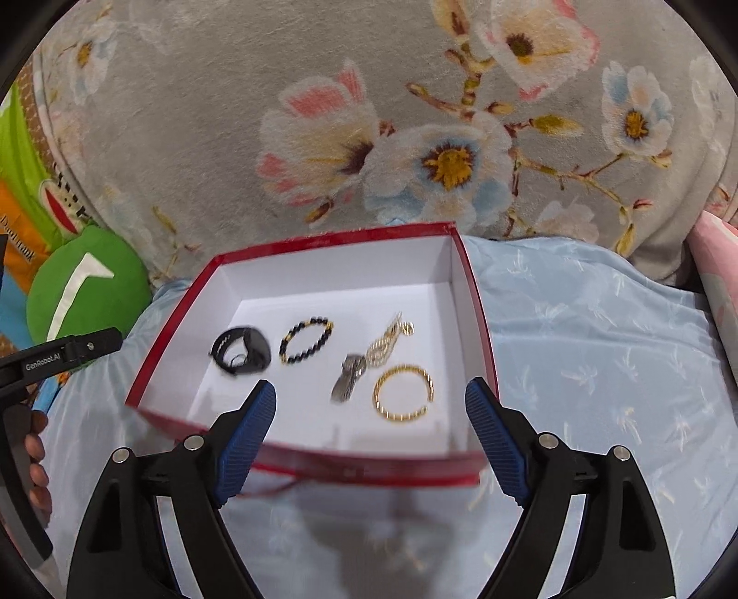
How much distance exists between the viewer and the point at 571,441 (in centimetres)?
20.1

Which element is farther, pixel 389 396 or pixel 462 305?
pixel 462 305

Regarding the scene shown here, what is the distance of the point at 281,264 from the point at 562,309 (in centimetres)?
36.6

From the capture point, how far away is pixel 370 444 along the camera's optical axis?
0.236 meters

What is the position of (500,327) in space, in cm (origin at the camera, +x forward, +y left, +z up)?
(31.6, -15.4, -2.1)

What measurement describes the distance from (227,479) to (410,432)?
20.0 cm

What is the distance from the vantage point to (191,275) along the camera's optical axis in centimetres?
50.2

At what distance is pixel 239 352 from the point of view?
0.339 m

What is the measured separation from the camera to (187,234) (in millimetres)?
423

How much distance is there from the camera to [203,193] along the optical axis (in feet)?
1.198

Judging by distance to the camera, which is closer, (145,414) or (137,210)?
(145,414)

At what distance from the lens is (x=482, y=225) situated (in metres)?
0.406

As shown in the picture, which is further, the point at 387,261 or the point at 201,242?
the point at 201,242

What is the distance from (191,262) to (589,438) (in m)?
0.667

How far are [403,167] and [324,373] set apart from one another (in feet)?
0.904

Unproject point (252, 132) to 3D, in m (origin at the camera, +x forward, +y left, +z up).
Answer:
(0.297, 0.153, 0.229)

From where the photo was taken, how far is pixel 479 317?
0.209m

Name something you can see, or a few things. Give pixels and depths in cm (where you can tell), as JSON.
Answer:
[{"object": "green round cushion", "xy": [87, 280]}, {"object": "gold bangle", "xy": [404, 391]}, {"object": "black watch band", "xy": [239, 349]}, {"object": "silver clasp", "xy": [350, 370], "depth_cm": 28.4}, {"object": "red box", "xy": [479, 313], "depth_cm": 21.2}, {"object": "grey flowered blanket", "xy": [415, 138], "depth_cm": 30.7}]
